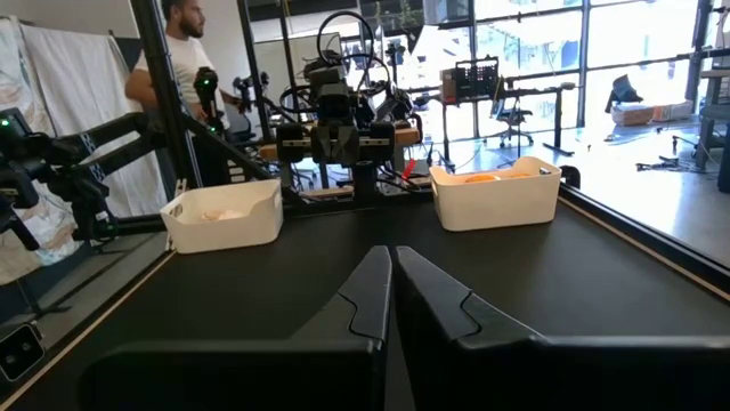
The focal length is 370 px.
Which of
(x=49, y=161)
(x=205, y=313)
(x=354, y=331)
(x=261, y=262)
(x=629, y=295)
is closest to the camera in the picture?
(x=354, y=331)

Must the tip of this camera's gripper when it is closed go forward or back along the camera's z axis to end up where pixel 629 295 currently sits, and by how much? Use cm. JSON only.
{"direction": "forward", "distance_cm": 28.3}

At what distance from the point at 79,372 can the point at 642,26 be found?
4824 millimetres

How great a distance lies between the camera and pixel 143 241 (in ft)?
10.874

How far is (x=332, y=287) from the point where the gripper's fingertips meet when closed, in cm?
39.4

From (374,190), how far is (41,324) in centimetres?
258.0

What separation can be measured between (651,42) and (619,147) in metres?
1.117

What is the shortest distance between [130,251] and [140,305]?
3.103 meters

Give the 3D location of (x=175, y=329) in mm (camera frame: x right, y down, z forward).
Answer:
(-224, 146, 438)

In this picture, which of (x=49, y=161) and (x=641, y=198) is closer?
(x=49, y=161)

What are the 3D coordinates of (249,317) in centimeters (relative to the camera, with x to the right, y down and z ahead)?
(-13.8, 13.3, 44.2)

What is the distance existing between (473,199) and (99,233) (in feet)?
2.576

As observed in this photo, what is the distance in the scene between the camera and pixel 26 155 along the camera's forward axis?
2.104 ft

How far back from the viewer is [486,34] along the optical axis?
12.406ft

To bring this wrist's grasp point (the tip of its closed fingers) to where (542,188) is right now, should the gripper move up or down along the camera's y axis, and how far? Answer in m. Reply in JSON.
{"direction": "up", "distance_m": 0.045}

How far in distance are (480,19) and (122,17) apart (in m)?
3.236

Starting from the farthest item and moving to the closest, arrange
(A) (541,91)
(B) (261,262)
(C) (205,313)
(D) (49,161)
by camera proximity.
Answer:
(A) (541,91) → (D) (49,161) → (B) (261,262) → (C) (205,313)

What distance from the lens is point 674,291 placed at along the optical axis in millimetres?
386

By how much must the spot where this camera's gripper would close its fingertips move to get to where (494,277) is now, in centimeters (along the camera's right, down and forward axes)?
(14.9, 7.0, 35.0)

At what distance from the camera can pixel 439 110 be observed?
3751 millimetres

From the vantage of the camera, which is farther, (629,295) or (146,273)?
(146,273)

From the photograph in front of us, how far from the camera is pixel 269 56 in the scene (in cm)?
312.3

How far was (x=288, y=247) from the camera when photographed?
63.4 centimetres

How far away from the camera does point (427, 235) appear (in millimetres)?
605

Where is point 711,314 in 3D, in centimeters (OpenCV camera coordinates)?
(32.7, 10.2, 34.9)

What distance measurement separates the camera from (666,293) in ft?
1.266

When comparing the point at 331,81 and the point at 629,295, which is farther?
the point at 331,81
